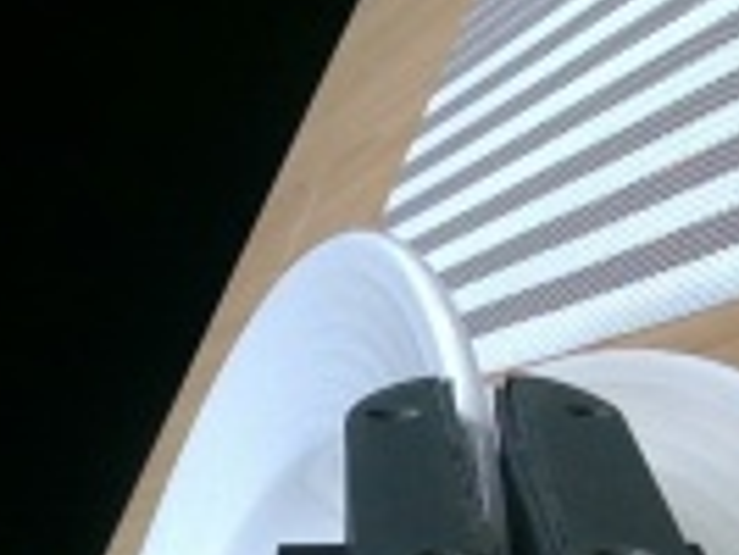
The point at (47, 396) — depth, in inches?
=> 47.2 inches
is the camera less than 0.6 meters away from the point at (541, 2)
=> Yep
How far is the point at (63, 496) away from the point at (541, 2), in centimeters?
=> 89.0 centimeters
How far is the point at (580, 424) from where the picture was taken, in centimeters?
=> 10.5 centimeters
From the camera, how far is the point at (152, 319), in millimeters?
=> 1266 millimeters
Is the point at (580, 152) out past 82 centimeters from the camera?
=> Nope
